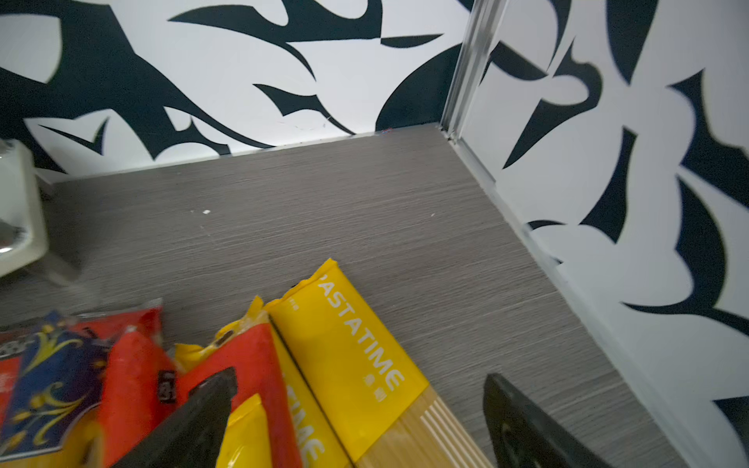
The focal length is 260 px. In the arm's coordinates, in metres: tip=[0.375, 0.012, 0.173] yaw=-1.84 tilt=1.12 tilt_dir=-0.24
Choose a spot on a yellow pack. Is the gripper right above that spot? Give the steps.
Yellow pack: at (348, 344)
Where the gripper would land: (372, 422)
Error right in the picture ≈ -0.020 m
Error up in the picture ≈ 0.054 m
Picture right, in the arm's axes = (cos(yaw), sin(yaw)) = (cos(-1.84), sin(-1.84)) = (-0.266, -0.964)
Picture up, in the arm's axes = (-sin(yaw), cos(yaw)) = (0.964, -0.266)
Move = error right × picture right + error up × picture up = -0.020 × (-0.266, -0.964) + 0.054 × (0.964, -0.266) = (0.057, 0.005) m
New position = tip + move = (0.375, 0.012) + (0.057, 0.005) = (0.432, 0.017) m
Distance to move = √(0.057² + 0.005²) = 0.057 m
Lined up (within 0.02 m)? 0.057 ≥ 0.02, so no
